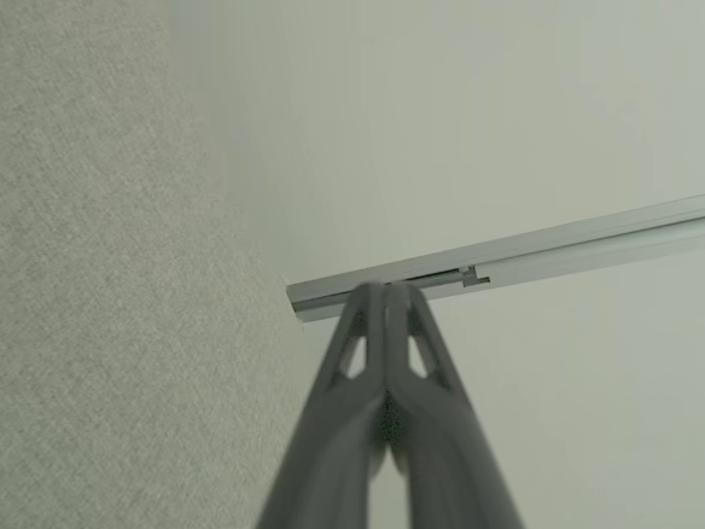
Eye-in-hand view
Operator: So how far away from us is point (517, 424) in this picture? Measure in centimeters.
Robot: 86.4 centimeters
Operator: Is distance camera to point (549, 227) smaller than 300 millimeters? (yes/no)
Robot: no
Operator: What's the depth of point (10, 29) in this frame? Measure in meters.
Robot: 0.238 meters
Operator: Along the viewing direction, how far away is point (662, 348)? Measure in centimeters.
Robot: 77.3 centimeters
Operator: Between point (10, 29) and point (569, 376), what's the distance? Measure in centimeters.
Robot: 76.9 centimeters
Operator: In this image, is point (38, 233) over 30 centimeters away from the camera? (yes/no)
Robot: no
